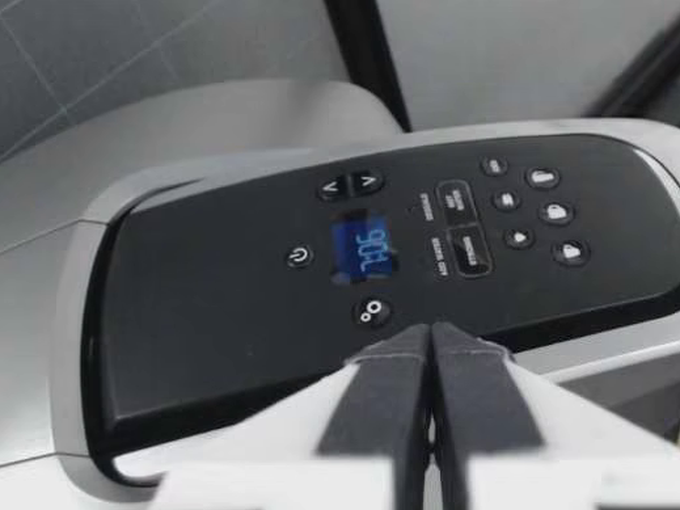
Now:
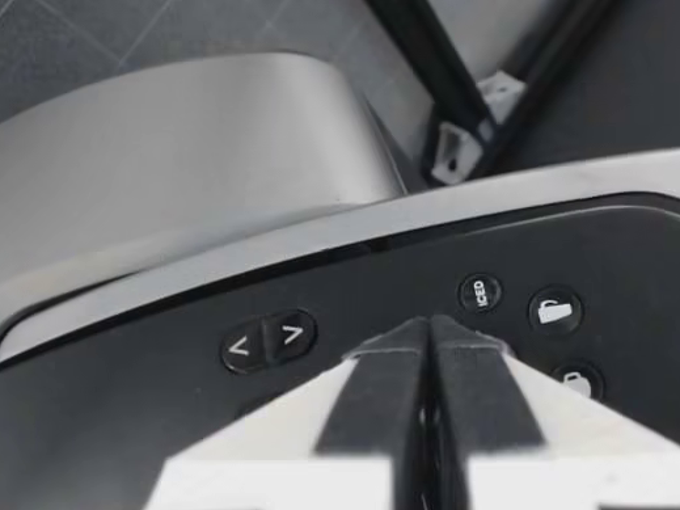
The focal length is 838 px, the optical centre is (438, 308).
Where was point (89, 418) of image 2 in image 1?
[205, 237]
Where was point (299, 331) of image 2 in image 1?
[370, 184]
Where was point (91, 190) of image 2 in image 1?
[213, 134]
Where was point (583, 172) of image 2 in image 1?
[558, 123]
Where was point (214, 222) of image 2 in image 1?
[304, 150]
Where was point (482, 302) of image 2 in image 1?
[495, 173]
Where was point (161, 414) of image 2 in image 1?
[263, 231]
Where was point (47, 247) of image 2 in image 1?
[177, 161]
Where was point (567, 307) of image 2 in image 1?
[550, 177]
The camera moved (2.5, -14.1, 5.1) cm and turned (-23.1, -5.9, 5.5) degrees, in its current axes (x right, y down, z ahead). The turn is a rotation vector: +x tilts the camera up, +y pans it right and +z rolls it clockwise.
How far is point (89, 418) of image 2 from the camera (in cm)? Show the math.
Match in image 1: (205, 237)
Lens distortion: small
With the camera's turn undone = (205, 237) rotated by (23.1, 5.9, -5.5) degrees = (251, -107)
Disparity in y = -107 - 418 = -525 px
Pixels from centre = -107 - 308 = -415 px
Depth = (focal length × move down - pixels from centre × move ahead) / disparity = (838 × (-14.1) - (-415) × 5.1) / (-525) = (-11815.8 - (-2116.5)) / (-525) = -9699.3 / (-525) = 18.5 cm
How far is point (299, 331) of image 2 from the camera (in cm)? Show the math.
Match in image 1: (370, 184)
Lens distortion: small
With the camera's turn undone = (370, 184) rotated by (23.1, 5.9, -5.5) degrees = (422, -200)
Disparity in y = -200 - 331 = -531 px
Pixels from centre = -200 - 308 = -508 px
Depth = (focal length × move down - pixels from centre × move ahead) / disparity = (838 × (-14.1) - (-508) × 5.1) / (-531) = (-11815.8 - (-2590.8)) / (-531) = -9225 / (-531) = 17.4 cm
